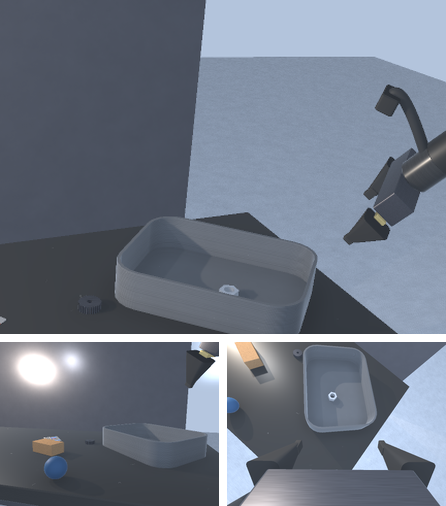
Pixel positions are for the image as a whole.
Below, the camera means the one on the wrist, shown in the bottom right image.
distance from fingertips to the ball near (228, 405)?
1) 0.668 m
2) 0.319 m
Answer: 2
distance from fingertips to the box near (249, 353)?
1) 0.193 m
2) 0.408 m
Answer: 2
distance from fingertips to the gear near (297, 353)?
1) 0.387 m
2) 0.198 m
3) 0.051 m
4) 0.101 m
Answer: 1
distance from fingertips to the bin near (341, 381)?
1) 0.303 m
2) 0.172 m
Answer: 1
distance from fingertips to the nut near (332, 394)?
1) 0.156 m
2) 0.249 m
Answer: 2
